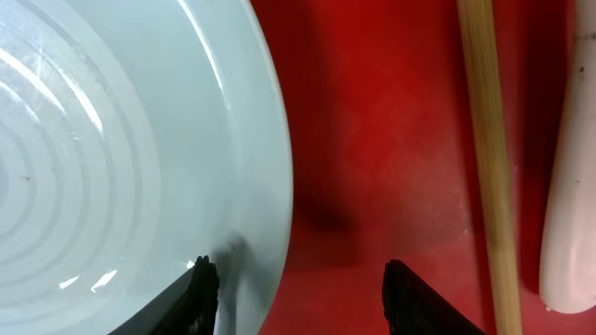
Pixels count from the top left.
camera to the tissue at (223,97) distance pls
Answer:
The camera can't see the tissue from here.
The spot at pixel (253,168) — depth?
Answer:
8.8 cm
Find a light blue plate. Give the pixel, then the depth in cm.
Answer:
(98,132), 8.7 cm
